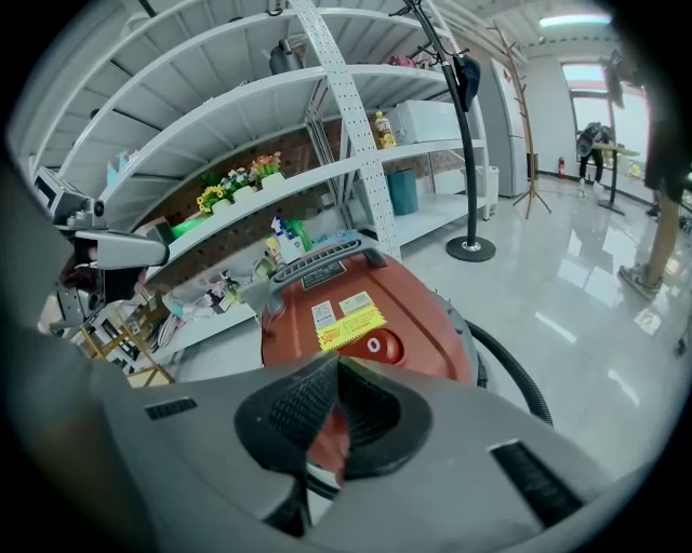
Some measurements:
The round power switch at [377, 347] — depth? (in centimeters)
That's 11.7 centimeters.

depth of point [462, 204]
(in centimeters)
The camera is 95.7 centimeters from point [462, 204].

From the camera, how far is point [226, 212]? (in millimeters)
Around 520 millimeters.

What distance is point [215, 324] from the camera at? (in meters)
The depth is 0.706 meters.

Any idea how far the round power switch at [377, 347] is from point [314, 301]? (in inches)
About 3.5 inches, straight-line.

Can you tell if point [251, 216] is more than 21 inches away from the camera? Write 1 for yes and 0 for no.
1

